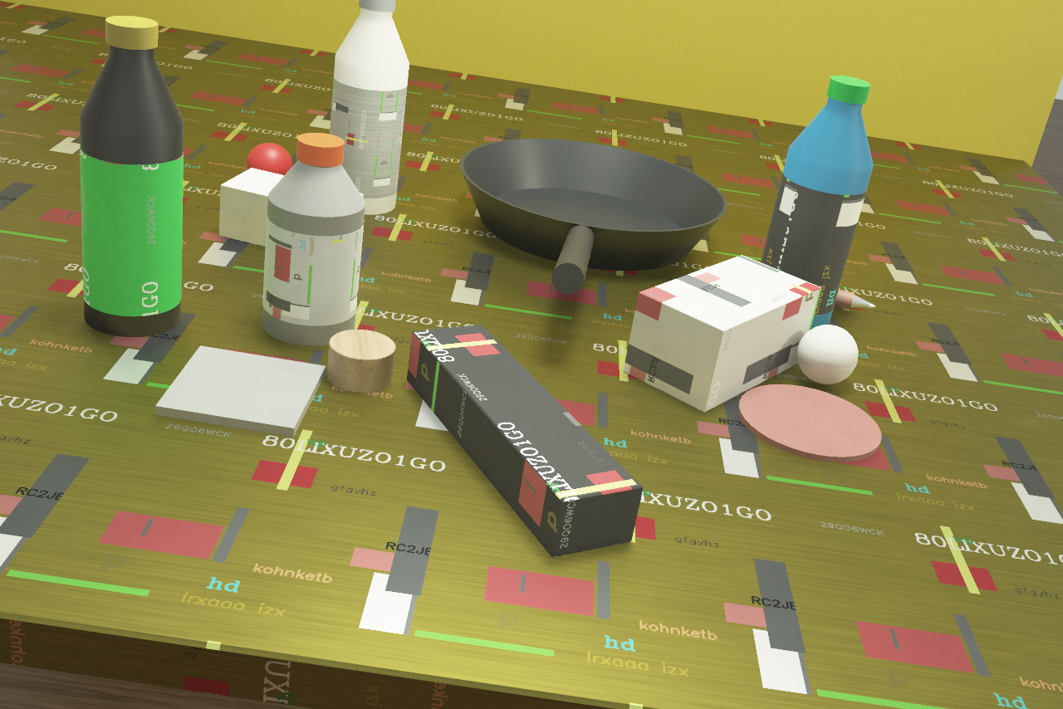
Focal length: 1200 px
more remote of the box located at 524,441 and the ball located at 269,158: the ball
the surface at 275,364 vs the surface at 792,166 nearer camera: the surface at 275,364
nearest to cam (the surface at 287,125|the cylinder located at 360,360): the cylinder located at 360,360
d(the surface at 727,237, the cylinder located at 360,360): 0.485 meters
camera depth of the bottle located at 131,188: 0.738 meters
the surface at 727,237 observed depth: 1.122 meters
